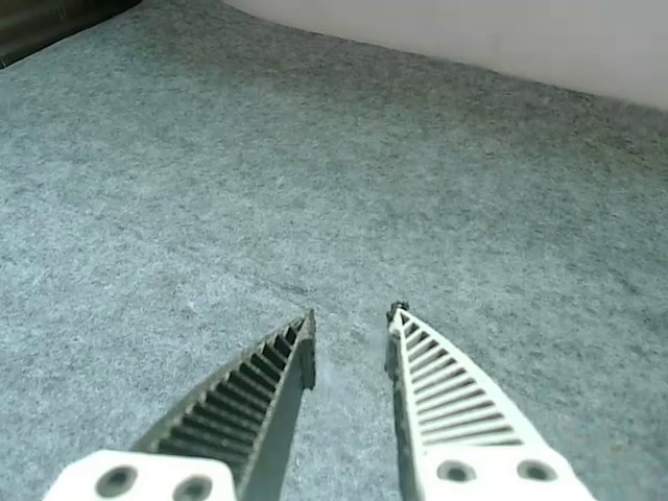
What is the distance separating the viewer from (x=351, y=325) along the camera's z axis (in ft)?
0.80

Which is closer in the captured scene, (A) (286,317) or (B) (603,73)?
(A) (286,317)

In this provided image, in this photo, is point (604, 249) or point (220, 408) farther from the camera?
point (604, 249)

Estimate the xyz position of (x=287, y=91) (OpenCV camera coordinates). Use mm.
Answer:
(-40, -134, 402)

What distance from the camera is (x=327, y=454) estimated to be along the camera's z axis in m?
0.20

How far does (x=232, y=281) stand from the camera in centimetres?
26.1

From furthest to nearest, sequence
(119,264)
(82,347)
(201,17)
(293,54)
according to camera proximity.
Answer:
1. (201,17)
2. (293,54)
3. (119,264)
4. (82,347)

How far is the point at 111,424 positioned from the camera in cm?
20.7

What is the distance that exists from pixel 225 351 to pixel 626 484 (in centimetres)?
18.4

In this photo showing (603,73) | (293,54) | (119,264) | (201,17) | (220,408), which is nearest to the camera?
(220,408)

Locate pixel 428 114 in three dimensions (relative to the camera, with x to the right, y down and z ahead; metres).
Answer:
(0.076, -0.109, 0.381)

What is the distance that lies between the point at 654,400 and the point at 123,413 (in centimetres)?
24.2

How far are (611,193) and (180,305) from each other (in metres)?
0.28

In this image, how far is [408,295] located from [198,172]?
0.556ft

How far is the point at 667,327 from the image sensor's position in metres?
0.24

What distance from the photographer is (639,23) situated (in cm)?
36.0

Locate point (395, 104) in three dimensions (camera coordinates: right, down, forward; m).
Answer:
(0.050, -0.119, 0.390)

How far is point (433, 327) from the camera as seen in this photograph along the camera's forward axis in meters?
0.24

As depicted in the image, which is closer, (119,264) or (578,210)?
(119,264)

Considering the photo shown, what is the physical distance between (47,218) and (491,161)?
297 mm

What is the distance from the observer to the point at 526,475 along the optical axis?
7.1 centimetres

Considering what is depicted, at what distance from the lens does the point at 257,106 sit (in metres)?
0.38
